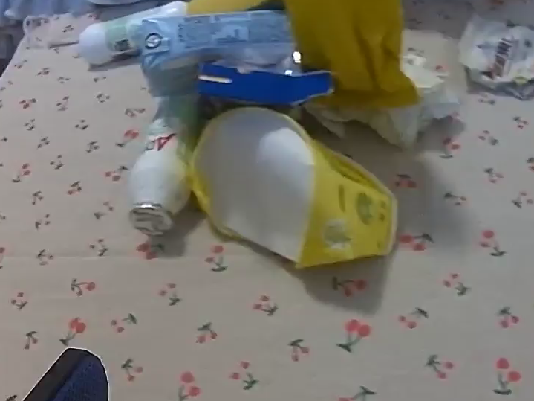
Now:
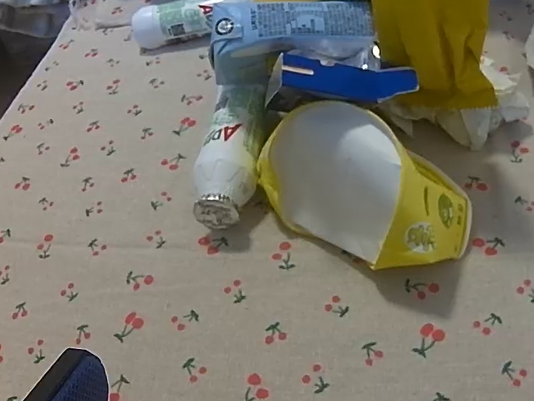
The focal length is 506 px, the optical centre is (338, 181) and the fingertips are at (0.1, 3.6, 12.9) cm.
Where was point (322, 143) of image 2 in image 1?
[243, 148]
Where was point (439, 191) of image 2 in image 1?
[357, 189]
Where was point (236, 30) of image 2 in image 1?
[164, 44]
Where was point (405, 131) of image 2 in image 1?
[334, 133]
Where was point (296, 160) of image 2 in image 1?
[221, 166]
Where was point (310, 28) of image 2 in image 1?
[235, 38]
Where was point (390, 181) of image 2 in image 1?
[304, 181]
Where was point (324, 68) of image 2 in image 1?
[242, 75]
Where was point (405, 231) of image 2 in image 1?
[322, 229]
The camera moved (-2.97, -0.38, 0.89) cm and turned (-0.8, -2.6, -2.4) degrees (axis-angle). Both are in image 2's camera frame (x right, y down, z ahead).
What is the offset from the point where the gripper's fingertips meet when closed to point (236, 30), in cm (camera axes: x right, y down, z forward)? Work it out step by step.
Same point in image 1: (164, 44)
Lens distortion: too large to triangulate
Estimated depth ≈ 28.0 cm
Right of the camera ≈ -5.9 cm
Down from the camera ≈ -8.7 cm
From the fingertips = (right, down, depth) - fingertips = (-5.9, -8.7, 28.0) - (0.1, 3.6, 12.9) = (-6.0, -12.3, 15.1) cm
Between the fingers? no
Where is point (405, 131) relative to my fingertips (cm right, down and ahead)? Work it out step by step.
Same point in image 1: (334, 133)
Lens distortion: small
With the camera's turn undone = (334, 133) rotated by (0.8, 2.6, 2.4) degrees = (359, 126)
Disparity in x = 359 - 405 = -46 px
Pixels from centre = 359 - 338 = 21 px
Depth = (focal length * move right - pixels from centre * move ahead) / disparity = (506 * (-2.97) - 21 * 0.89) / (-46) = (-1502.82 - 18.69) / (-46) = -1521.51 / (-46) = 33.1 cm
Right of the camera = (x - centre x) * depth / focal length = (405 - 338) * 33.1 / 506 = 4.4 cm
Down from the camera = (y - centre y) * depth / focal length = (131 - 181) * 33.1 / 506 = -3.3 cm
From the fingertips = (right, down, depth) - fingertips = (4.4, -3.3, 33.1) - (0.1, 3.6, 12.9) = (4.3, -6.9, 20.2) cm
Between the fingers? no
